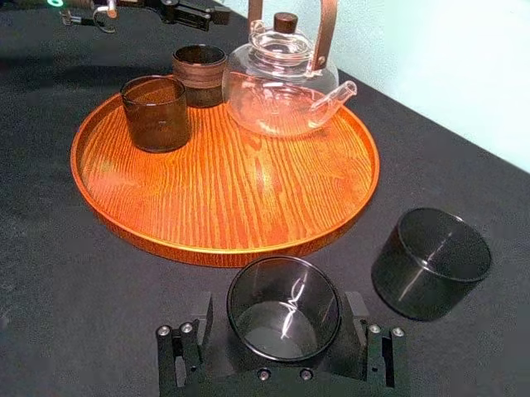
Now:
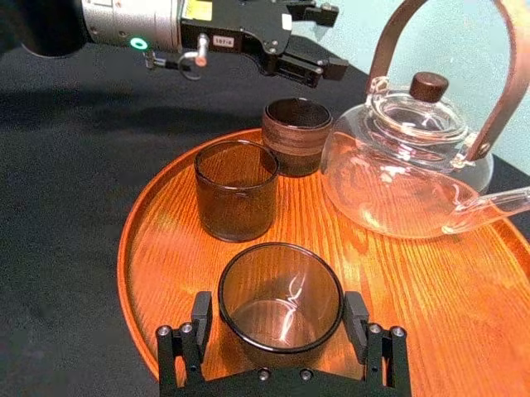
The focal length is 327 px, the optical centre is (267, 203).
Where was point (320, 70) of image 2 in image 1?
[208, 16]
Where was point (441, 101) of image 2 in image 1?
[296, 32]
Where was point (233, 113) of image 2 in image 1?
[149, 66]
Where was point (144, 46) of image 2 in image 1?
[60, 4]
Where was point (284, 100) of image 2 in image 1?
[187, 47]
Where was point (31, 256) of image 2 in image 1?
out of view
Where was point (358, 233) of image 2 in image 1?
[254, 138]
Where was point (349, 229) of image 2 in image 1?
[247, 136]
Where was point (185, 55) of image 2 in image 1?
[97, 10]
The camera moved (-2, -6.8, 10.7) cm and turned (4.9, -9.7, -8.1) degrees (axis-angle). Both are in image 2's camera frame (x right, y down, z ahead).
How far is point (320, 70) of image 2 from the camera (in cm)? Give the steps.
Match in image 1: (208, 16)
Lens distortion: small
Without the rotation = (208, 16) rotated by (-4.9, 9.7, 8.1) degrees = (289, 51)
Disparity in x = 289 - 320 = -31 px
Pixels from centre = 289 - 267 = 22 px
Depth = (focal length · move right - pixels from centre · move ahead) / disparity = (327 · (-2) - 22 · 10.7) / (-31) = (-654 - 235.4) / (-31) = -889.4 / (-31) = 28.7 cm
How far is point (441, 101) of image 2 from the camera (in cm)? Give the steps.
Match in image 1: (296, 32)
Lens distortion: small
Without the rotation = (296, 32) rotated by (-4.9, 9.7, 8.1) degrees = (373, 70)
Disparity in x = 373 - 441 = -68 px
Pixels from centre = 373 - 267 = 106 px
Depth = (focal length · move right - pixels from centre · move ahead) / disparity = (327 · (-2) - 106 · 10.7) / (-68) = (-654 - 1134.2) / (-68) = -1788.2 / (-68) = 26.3 cm
